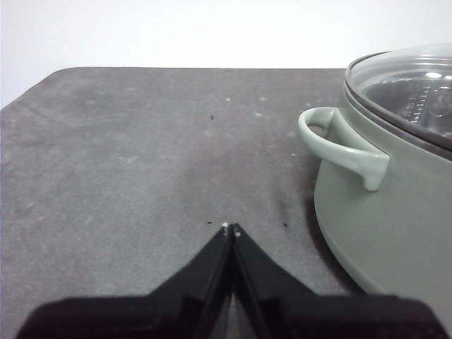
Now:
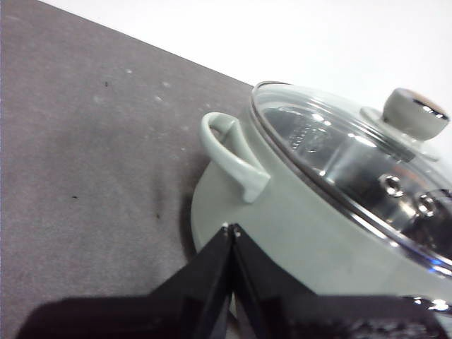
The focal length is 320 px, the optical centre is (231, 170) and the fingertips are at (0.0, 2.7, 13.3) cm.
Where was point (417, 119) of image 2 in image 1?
out of view
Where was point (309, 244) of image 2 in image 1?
out of view
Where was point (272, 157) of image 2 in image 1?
[386, 135]
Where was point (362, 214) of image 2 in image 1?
out of view
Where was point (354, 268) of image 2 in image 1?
out of view
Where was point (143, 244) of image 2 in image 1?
[278, 254]
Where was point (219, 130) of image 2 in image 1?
[319, 125]
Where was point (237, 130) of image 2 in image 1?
[339, 119]
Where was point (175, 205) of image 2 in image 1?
[299, 210]
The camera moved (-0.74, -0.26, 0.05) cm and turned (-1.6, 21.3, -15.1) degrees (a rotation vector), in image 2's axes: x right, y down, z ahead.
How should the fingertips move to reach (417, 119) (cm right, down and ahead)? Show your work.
Same point in image 1: out of view, so can't triangulate
Depth by eye ≈ 23.7 cm
Right of the camera = (x − centre x) × depth / focal length = (417 − 231) × 23.7 / 320 = 13.8 cm
Down from the camera = (y − centre y) × depth / focal length = (119 − 170) × 23.7 / 320 = -3.8 cm
Offset = (right, down, depth) − fingertips = (13.8, -3.8, 23.7) − (0.0, 2.7, 13.3) = (13.8, -6.5, 10.4) cm
Would the fingertips close on that exact spot? no
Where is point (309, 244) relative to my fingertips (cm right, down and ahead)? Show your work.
Same point in image 1: out of view, so can't triangulate
Depth by eye ≈ 19.0 cm
Right of the camera = (x − centre x) × depth / focal length = (309 − 231) × 19.0 / 320 = 4.6 cm
Down from the camera = (y − centre y) × depth / focal length = (244 − 170) × 19.0 / 320 = 4.4 cm
Offset = (right, down, depth) − fingertips = (4.6, 4.4, 19.0) − (0.0, 2.7, 13.3) = (4.6, 1.7, 5.7) cm
Would the fingertips close on that exact spot? no
